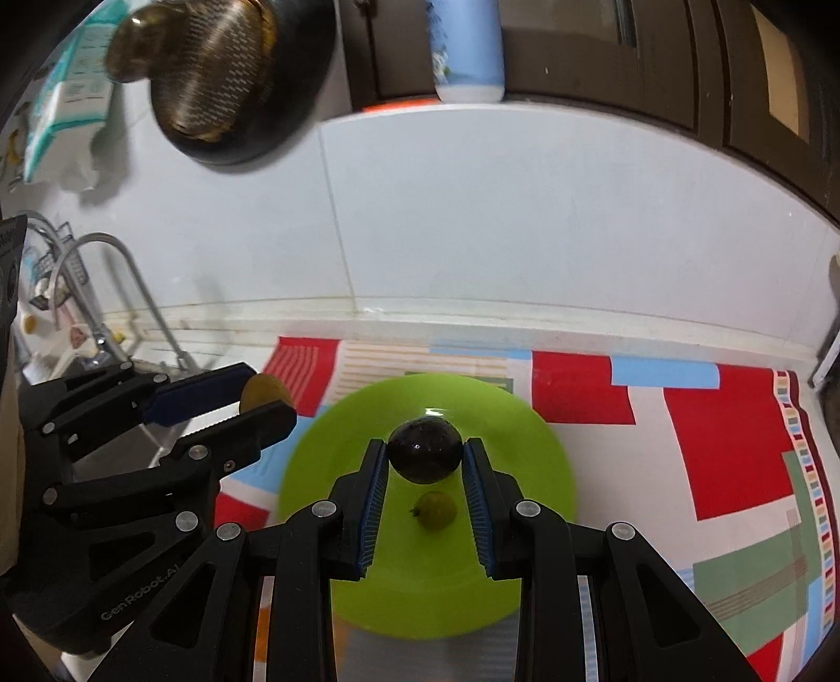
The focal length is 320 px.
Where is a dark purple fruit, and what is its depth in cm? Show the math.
Location: (424, 450)
Opposite edges: (396, 470), (455, 429)
Apparent size = √((455 − 396)² + (470 − 429)²) = 72 px
True size ≈ 2.7 cm
Distance from the camera = focal length × true size / apparent size = 320 × 2.7 / 72 = 12.0 cm
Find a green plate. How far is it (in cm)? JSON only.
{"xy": [427, 586], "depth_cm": 17.2}
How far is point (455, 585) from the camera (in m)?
0.170
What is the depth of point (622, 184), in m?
0.199
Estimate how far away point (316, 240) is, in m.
0.291
